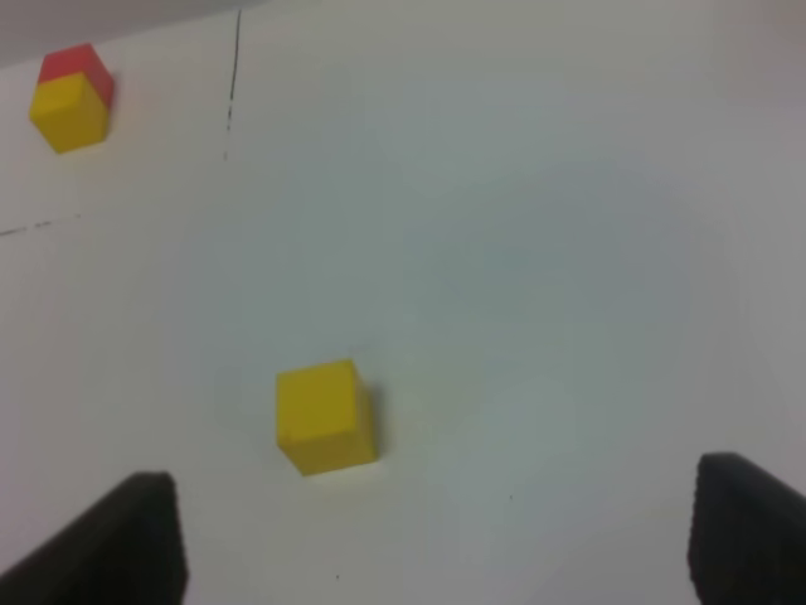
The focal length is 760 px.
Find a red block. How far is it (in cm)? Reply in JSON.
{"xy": [68, 62], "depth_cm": 64.4}
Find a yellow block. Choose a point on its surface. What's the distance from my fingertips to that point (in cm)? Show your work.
Where the fingertips would meet: pixel (421, 494), depth ≈ 12.0 cm
Yellow block: pixel (325, 435), depth ≈ 37.3 cm
Forward = object depth - fingertip depth = 37.3 - 12.0 = 25.3 cm
Right of the fingertips ≈ -4.1 cm
Down from the fingertips ≈ 3.4 cm
Straight-line distance = √(forward² + right² + down²) = √(25.3² + (-4.1)² + 3.4²) = 25.9 cm
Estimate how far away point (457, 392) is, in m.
0.42
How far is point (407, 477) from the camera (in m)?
0.40
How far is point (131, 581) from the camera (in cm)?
10.1
